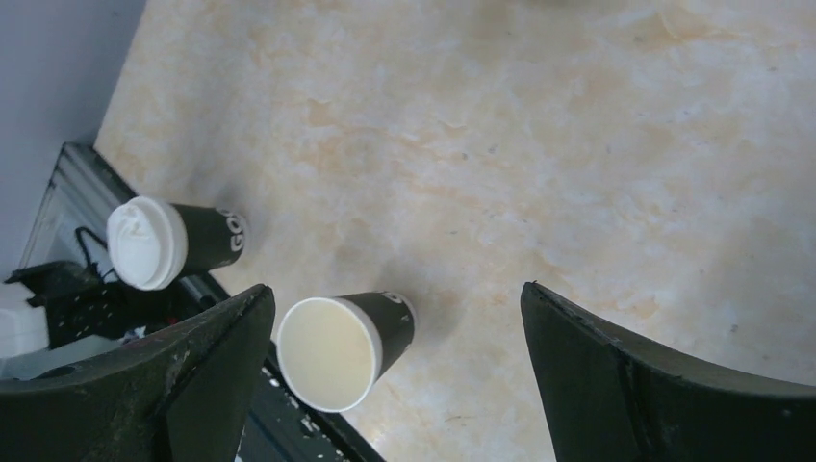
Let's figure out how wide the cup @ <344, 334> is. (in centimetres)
10.5 cm.
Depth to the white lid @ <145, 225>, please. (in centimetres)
37.6 cm.
